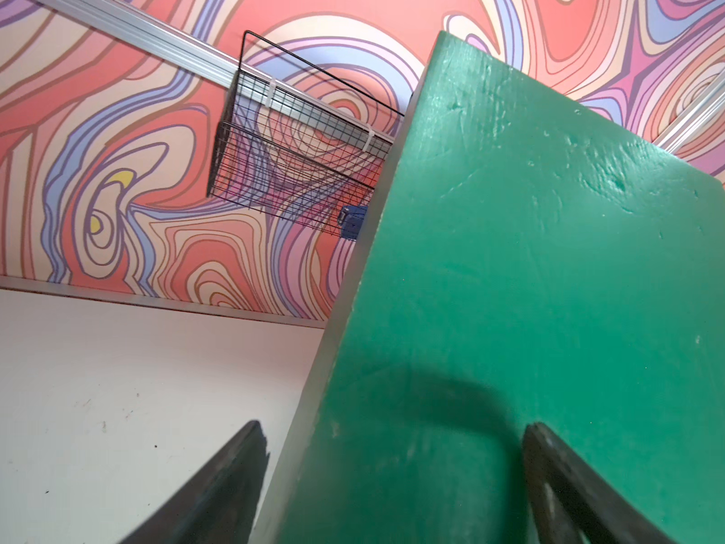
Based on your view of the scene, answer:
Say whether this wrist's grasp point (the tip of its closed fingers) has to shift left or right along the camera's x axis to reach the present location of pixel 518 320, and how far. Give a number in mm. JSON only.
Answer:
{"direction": "right", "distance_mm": 56}

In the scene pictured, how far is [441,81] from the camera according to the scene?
0.554 ft

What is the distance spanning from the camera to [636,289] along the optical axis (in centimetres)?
14.4

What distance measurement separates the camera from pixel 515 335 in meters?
0.118

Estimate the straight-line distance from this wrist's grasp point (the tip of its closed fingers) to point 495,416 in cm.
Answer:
3.8

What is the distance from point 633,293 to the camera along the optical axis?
142 mm

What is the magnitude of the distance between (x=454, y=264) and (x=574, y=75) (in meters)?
0.584

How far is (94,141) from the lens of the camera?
18.71 inches

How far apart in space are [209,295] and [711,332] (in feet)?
2.467

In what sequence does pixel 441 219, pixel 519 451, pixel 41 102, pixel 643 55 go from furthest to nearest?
pixel 643 55, pixel 41 102, pixel 441 219, pixel 519 451

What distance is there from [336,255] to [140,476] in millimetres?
454

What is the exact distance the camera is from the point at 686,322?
0.143 m

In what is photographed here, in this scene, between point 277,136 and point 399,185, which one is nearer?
point 399,185

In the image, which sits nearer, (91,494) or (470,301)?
(470,301)

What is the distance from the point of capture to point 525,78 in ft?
0.623

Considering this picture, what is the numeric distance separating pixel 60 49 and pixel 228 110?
0.193 meters

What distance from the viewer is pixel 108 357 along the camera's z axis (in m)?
0.551

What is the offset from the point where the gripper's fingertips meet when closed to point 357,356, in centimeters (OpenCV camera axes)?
(-1.1, -2.3, 0.6)

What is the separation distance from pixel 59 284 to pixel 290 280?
15.70 inches

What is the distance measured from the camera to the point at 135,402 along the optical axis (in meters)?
0.523

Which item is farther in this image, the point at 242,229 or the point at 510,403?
the point at 242,229

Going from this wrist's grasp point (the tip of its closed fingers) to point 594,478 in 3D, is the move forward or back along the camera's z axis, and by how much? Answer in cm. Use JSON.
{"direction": "back", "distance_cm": 2.9}

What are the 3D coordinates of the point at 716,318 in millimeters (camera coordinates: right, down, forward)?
(195, 24, 149)

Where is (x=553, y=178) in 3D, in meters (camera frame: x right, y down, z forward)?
(0.108, -0.049, 0.161)

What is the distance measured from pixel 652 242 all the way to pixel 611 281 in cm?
5.2

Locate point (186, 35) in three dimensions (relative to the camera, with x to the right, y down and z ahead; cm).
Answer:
(-22.2, -28.3, 40.6)

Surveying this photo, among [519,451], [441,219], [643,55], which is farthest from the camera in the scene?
[643,55]
